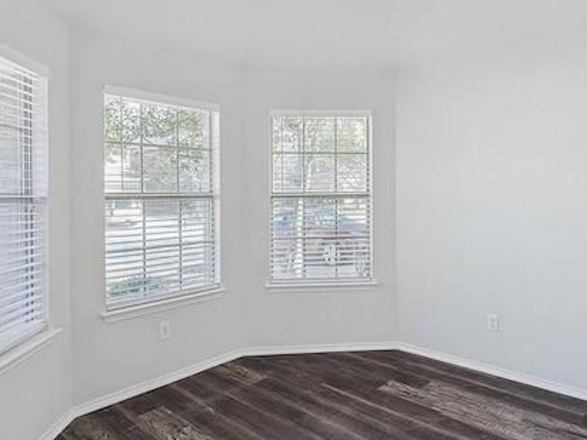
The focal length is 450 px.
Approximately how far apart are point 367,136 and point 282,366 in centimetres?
201

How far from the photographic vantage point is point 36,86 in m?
2.50

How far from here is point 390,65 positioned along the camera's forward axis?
11.8ft

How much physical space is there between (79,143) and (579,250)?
3.28 m

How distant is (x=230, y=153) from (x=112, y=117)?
0.95m

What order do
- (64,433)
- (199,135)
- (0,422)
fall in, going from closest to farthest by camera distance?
(0,422) → (64,433) → (199,135)

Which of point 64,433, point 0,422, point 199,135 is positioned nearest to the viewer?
point 0,422

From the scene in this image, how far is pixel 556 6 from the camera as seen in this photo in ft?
8.59

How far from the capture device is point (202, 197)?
351 centimetres

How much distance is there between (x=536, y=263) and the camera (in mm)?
3078

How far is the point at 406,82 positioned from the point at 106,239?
2.61m

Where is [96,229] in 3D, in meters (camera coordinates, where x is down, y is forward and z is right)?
(0.05, 2.94, -1.25)

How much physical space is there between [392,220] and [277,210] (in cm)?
99

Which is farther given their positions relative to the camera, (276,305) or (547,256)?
(276,305)

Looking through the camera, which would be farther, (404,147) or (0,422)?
(404,147)

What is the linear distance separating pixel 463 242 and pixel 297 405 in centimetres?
172

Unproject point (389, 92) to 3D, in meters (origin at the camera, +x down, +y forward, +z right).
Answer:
(-1.10, 3.75, 0.83)

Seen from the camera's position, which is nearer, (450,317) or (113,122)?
(113,122)

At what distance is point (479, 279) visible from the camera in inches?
134

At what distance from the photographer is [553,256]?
2988mm

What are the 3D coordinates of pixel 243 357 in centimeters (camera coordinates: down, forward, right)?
(113, 381, -40)

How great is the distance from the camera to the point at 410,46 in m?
3.37

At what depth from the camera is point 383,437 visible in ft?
8.45
